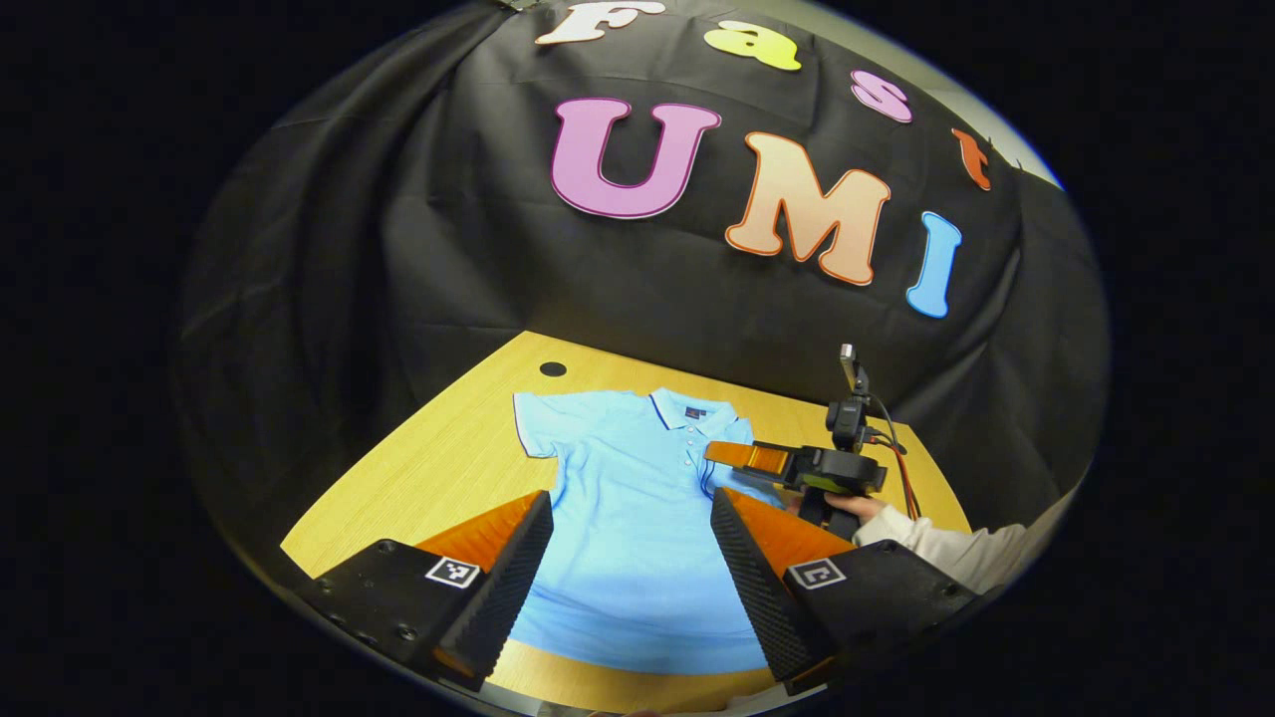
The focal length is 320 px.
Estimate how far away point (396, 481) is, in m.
0.288
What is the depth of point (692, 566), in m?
0.282
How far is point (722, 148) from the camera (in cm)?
43.5
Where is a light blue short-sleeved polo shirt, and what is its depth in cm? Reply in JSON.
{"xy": [631, 608], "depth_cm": 22.6}
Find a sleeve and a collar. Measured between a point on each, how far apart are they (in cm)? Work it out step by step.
Sleeve: at (555, 419), depth ≈ 46.9 cm
Collar: at (670, 401), depth ≈ 54.4 cm
Difference across the image ≈ 18.4 cm
Depth difference = 54.4 - 46.9 = 7.5 cm
Total distance = sqrt(difference across the image^2 + depth difference^2) = sqrt(18.4^2 + 7.5^2) = 19.9 cm
